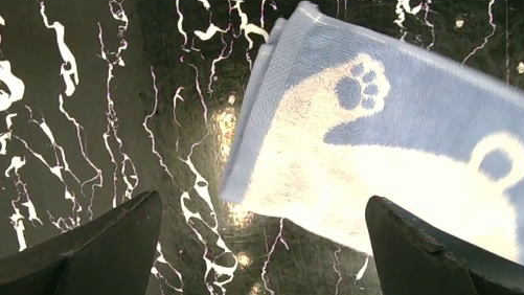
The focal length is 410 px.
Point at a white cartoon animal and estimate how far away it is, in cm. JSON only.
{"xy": [322, 194], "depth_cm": 27.1}
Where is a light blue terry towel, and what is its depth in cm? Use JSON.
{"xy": [355, 115], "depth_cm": 26.0}
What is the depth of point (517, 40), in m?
0.252
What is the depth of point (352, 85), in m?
0.257
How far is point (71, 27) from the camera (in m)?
0.290
